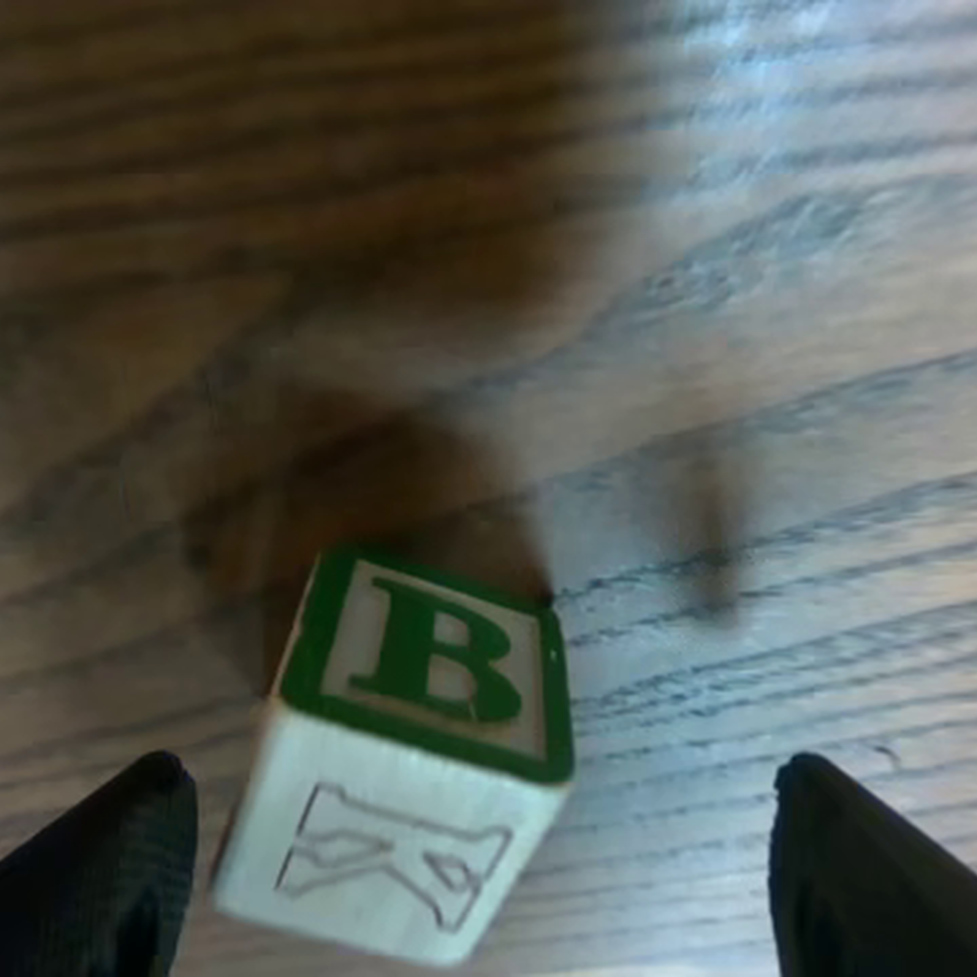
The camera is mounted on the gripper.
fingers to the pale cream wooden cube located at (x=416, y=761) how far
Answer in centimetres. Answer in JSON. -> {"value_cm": 2}
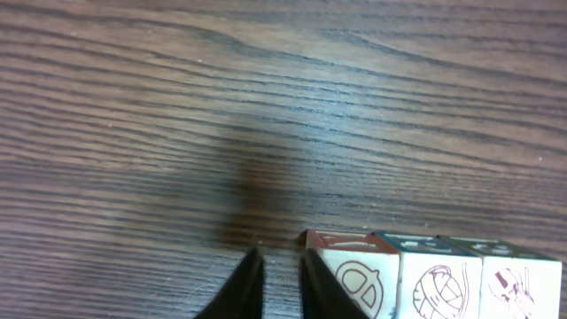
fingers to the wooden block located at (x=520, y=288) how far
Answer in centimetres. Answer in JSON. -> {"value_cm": 8}
